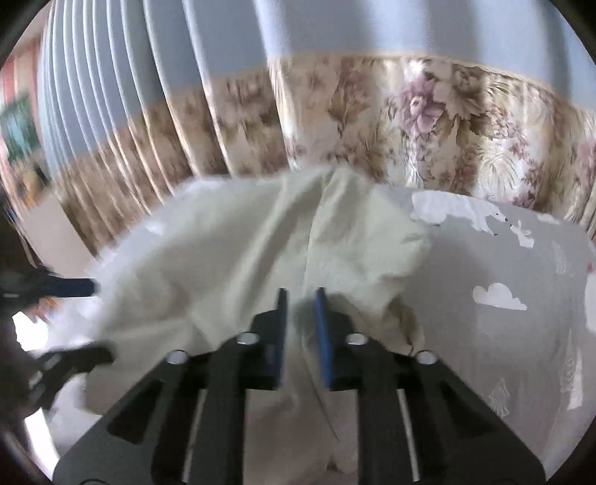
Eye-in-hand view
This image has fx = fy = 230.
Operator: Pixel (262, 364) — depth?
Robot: approximately 0.069m
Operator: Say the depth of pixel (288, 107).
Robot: approximately 0.365m
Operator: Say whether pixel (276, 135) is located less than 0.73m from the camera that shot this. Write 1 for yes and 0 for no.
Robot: 1
